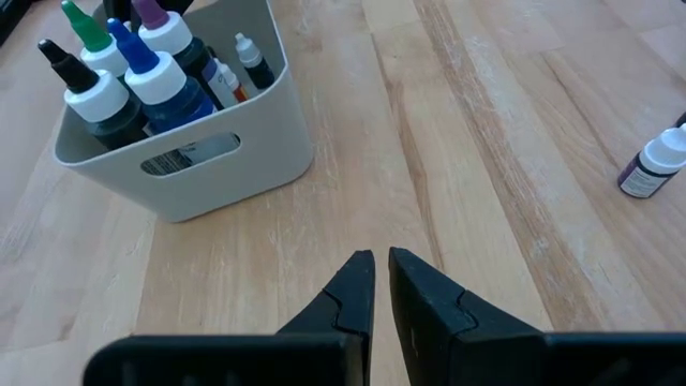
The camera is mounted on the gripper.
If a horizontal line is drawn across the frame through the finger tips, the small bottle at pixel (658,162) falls above it.
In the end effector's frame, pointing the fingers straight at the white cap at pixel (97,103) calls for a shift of 14.1 centimeters left and 4.0 centimeters up.
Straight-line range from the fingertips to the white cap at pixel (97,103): 17.2 centimeters.
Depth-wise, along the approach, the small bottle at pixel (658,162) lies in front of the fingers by 7.0 centimeters.
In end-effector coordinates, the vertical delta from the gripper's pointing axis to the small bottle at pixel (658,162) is 1.3 centimeters up.
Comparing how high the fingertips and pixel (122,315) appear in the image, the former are higher.
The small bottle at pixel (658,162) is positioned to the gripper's right.
